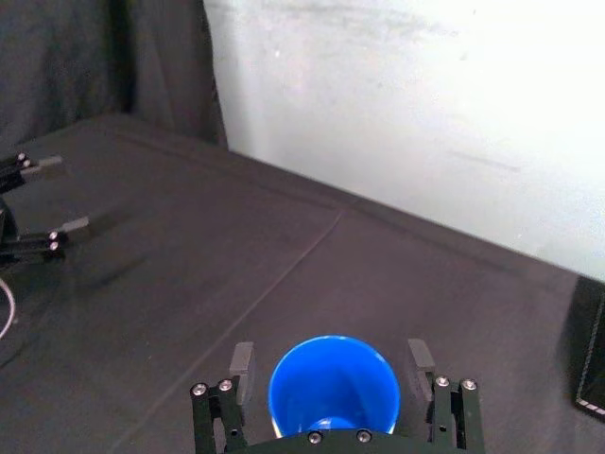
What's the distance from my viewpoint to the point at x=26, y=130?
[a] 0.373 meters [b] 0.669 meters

b

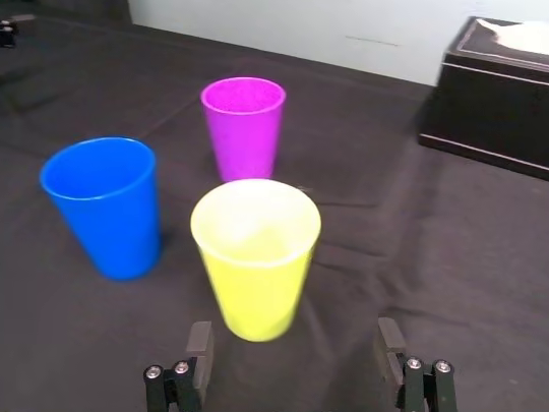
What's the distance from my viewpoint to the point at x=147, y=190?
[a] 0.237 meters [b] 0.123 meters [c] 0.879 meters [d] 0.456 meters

a

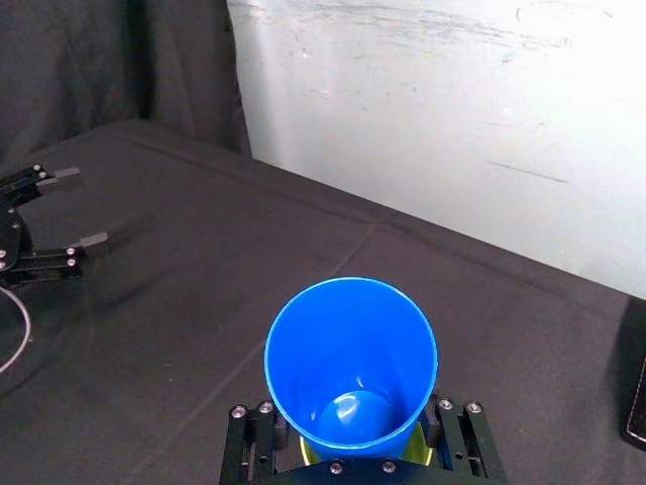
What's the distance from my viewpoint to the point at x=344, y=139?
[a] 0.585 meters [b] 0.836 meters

b

